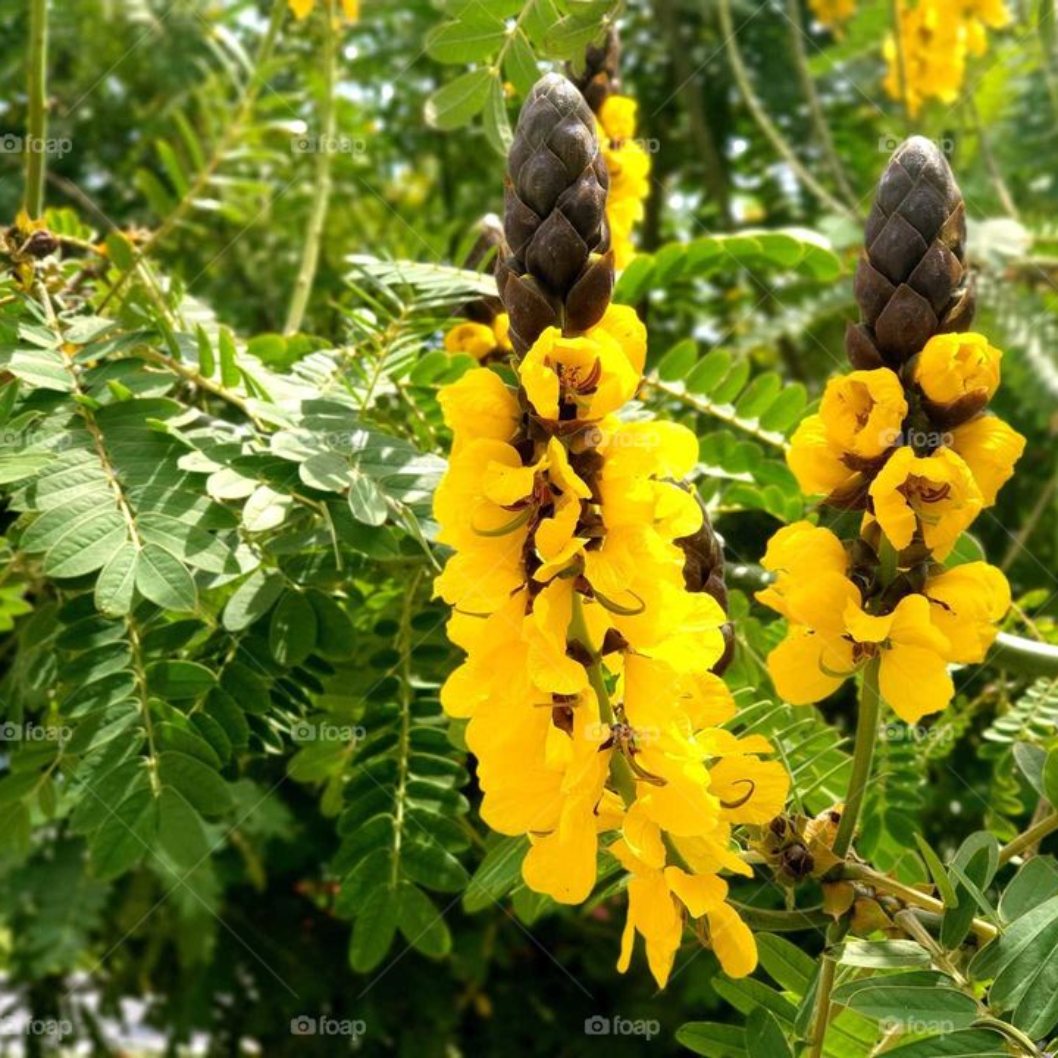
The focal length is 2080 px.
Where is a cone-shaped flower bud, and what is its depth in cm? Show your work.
Position in the image: (556, 218)
Endpoints: (553, 324), (556, 74)
Size in the image = √((556 − 553)² + (324 − 74)²) = 250 px
Actual size ≈ 5.8 cm
Distance from the camera = focal length × actual size / size in the image = 2080 × 5.8 / 250 = 48.3 cm
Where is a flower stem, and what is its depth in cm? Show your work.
Position in the image: (860, 758)
Endpoints: (841, 858), (876, 660)
Size in the image = √((876 − 841)² + (858 − 660)²) = 201 px
Actual size ≈ 4.9 cm
Distance from the camera = focal length × actual size / size in the image = 2080 × 4.9 / 201 = 50.7 cm
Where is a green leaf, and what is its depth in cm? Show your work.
Position in the image: (910, 999)
Endpoints: (833, 991), (979, 1011)
Size in the image = √((979 − 833)² + (1011 − 991)²) = 147 px
Actual size ≈ 3.4 cm
Distance from the camera = focal length × actual size / size in the image = 2080 × 3.4 / 147 = 48.1 cm
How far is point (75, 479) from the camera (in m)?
0.605
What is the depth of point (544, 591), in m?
0.473
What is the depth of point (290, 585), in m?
0.637
